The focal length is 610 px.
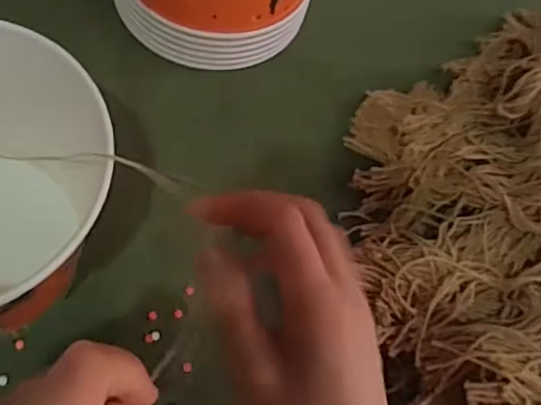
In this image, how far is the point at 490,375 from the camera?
0.385 metres

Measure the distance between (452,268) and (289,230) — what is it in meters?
0.176

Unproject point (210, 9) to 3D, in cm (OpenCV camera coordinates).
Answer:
(-4.4, -14.0, 42.8)

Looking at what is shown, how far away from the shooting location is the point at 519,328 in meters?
0.397

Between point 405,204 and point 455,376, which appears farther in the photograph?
point 405,204

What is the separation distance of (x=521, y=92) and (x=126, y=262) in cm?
29.1

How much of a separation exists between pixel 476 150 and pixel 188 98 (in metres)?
0.207

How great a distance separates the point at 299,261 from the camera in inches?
10.38

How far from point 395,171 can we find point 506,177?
2.70 inches

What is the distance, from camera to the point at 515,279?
40.4cm

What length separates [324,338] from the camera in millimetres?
260

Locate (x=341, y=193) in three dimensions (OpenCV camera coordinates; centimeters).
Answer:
(4.7, -0.9, 45.1)

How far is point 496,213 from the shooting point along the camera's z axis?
1.372ft

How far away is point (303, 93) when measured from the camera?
49.2 cm

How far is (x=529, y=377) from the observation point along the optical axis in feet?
1.248

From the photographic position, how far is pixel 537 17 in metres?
0.558

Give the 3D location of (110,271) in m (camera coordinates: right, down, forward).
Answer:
(-0.109, 0.045, 0.406)

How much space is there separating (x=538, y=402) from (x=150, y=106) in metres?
0.305

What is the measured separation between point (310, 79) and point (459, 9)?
0.168 metres

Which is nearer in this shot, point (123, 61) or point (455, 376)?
point (455, 376)
